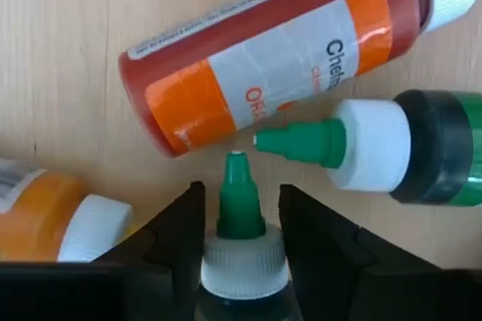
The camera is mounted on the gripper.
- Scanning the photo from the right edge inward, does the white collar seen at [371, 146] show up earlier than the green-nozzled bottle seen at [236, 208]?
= yes
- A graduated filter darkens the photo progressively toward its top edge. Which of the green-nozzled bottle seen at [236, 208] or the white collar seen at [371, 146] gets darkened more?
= the white collar
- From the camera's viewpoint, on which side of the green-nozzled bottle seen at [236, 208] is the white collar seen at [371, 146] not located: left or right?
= left
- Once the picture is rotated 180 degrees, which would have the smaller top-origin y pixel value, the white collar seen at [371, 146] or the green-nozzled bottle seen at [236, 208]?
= the green-nozzled bottle
